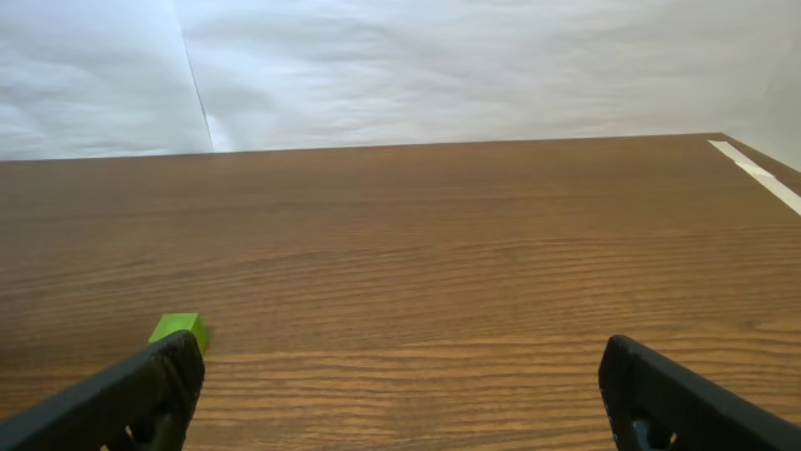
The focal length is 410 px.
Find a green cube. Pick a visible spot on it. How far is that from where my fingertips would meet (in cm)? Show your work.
Where the fingertips would meet: at (399, 355), depth ~ 9.9 cm
Green cube: at (177, 321), depth ~ 30.5 cm
Ahead = object depth - fingertip depth = 30.5 - 9.9 = 20.6 cm
Right of the fingertips ~ -16.6 cm
Down from the fingertips ~ 3.8 cm
Straight-line distance = sqrt(ahead**2 + right**2 + down**2) = sqrt(20.6**2 + (-16.6)**2 + 3.8**2) = 26.7 cm
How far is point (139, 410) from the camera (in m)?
0.08
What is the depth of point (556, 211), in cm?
46.6
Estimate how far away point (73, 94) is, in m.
0.57
